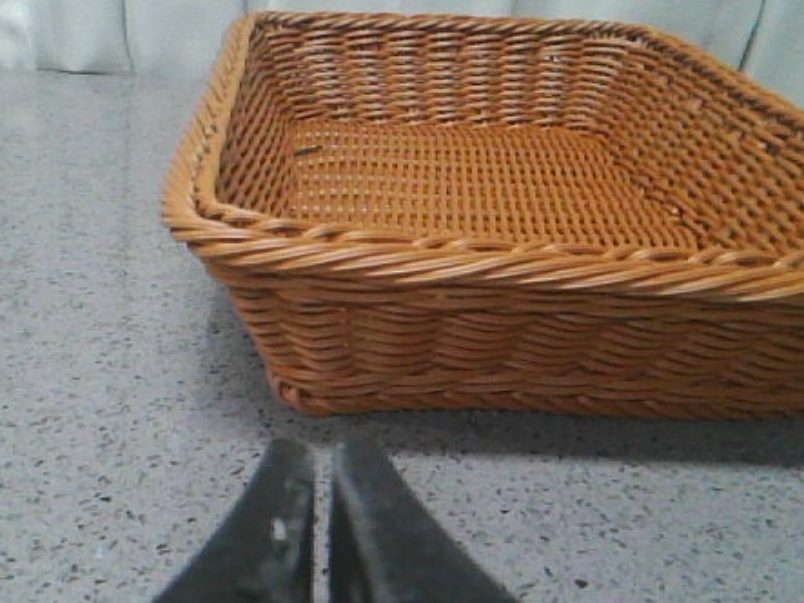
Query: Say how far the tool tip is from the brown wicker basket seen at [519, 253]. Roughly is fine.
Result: approx. 0.12 metres
